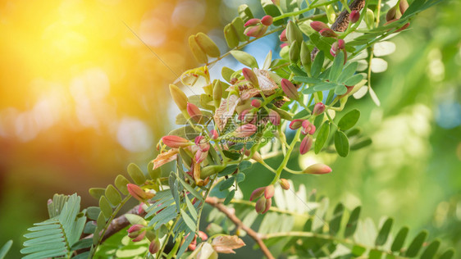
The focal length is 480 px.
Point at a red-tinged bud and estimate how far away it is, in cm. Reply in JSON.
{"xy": [175, 142], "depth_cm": 19.1}
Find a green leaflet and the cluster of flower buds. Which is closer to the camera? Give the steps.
Green leaflet: pixel (321, 137), depth ≈ 22.4 cm
Cluster of flower buds: pixel (305, 132), depth ≈ 19.7 cm
Depths: 19.7 < 22.4
Closer to the camera: cluster of flower buds
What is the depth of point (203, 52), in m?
0.225
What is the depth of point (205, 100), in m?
0.208
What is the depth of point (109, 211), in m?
0.230
